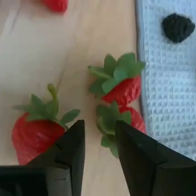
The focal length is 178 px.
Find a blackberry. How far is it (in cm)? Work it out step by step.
Location: (178, 26)
Endpoints: (166, 17), (187, 37)
Span in pixels = sqrt((187 - 166)**2 + (37 - 17)**2) = 29 px
True span ~ 2.6 cm
Depth = focal length * true span / span in pixels = 178 * 2.6 / 29 = 16.0 cm
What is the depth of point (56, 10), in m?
0.12
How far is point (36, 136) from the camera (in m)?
0.09
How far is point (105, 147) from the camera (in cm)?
12.5
